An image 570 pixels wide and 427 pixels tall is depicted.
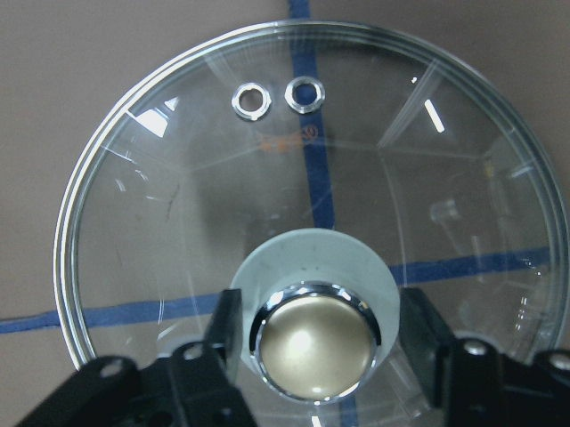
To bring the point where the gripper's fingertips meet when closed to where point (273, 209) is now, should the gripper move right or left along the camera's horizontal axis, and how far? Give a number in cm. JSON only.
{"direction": "left", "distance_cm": 2.0}

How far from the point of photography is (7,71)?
0.185 m

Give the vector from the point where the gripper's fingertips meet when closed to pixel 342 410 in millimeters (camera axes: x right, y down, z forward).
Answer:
(14, 64, 56)

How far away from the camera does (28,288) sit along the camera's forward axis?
0.667 feet

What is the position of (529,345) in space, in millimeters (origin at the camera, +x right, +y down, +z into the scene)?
(121, 68, 211)

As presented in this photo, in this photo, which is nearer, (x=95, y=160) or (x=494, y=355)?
(x=494, y=355)

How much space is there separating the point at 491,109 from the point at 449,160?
28 mm

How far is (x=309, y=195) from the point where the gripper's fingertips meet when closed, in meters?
0.059

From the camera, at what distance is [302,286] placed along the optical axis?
13.7 cm

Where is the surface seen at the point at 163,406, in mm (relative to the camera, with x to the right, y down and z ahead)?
(-31, 46, 99)

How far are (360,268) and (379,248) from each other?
0.176ft

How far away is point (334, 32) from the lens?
0.594 ft

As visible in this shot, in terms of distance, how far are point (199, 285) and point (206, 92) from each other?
91 mm

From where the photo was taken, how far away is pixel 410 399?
0.701 feet

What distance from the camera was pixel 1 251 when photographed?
20.0 centimetres

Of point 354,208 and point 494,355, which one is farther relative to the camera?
point 354,208

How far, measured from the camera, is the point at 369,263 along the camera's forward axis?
0.151 metres

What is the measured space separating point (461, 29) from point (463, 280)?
11.6 centimetres

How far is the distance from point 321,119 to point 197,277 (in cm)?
9.5

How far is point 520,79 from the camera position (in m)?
0.186

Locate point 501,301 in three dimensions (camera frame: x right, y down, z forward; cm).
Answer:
(10.3, 4.4, 20.5)

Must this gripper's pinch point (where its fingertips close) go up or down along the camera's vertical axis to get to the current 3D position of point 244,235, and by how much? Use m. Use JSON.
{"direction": "up", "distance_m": 0.028}

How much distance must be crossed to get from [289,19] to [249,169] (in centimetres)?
6.8

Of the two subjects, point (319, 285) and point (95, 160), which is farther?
point (95, 160)

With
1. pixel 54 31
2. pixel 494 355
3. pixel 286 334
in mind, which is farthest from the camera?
pixel 54 31

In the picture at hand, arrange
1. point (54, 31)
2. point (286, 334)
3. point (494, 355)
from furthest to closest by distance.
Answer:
point (54, 31)
point (286, 334)
point (494, 355)

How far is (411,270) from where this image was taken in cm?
20.1
